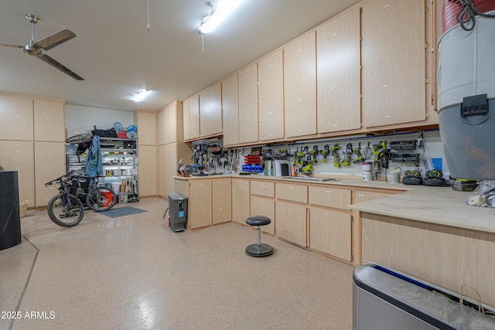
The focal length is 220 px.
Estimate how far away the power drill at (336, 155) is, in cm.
337.2
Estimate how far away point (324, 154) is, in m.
3.514
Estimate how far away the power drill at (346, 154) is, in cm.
323.0
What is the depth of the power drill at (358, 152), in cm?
313.3
